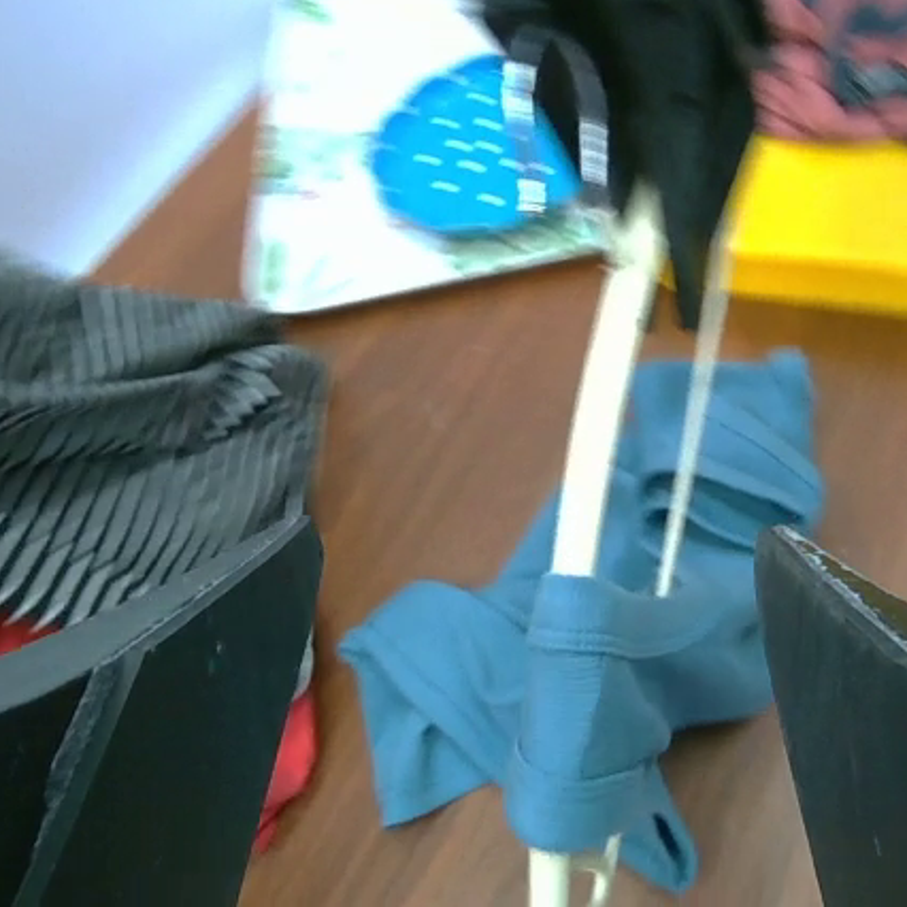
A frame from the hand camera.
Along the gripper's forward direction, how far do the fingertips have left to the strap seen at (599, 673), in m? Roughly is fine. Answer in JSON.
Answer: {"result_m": 0.01}
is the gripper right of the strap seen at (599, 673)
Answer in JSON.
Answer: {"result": false}
